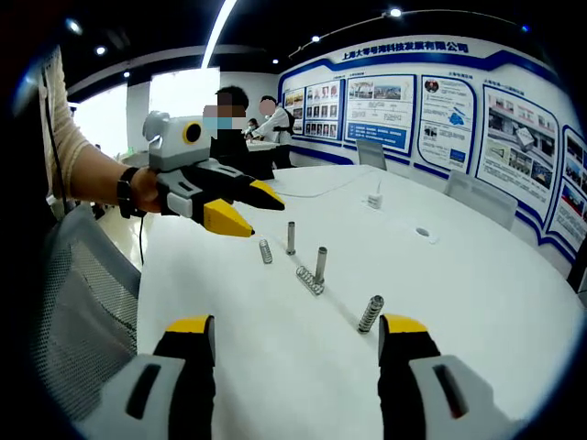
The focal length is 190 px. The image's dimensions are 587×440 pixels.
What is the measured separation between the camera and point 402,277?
27.8 cm

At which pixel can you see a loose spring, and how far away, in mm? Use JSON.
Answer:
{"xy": [311, 281], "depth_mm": 271}

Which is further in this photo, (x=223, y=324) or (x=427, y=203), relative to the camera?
(x=427, y=203)

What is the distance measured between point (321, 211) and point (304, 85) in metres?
3.870

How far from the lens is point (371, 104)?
211.0 cm

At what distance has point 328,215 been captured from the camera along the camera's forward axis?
0.467 meters

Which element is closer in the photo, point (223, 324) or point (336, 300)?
point (223, 324)

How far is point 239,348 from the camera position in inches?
6.78

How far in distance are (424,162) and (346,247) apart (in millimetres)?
2085

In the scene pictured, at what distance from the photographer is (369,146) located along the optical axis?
1.882 m

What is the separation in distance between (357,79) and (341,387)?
314.1 cm

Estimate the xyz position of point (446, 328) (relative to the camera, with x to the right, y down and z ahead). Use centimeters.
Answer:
(20.6, 14.0, 18.0)

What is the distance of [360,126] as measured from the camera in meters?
2.398

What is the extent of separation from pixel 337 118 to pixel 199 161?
3.121m

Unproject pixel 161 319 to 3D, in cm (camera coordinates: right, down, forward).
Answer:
(-17.5, 12.0, 18.4)

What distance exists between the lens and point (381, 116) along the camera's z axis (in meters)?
2.054

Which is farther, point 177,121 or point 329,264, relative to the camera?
point 329,264

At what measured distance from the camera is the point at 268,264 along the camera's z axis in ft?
0.992

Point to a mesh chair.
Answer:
[83,303]
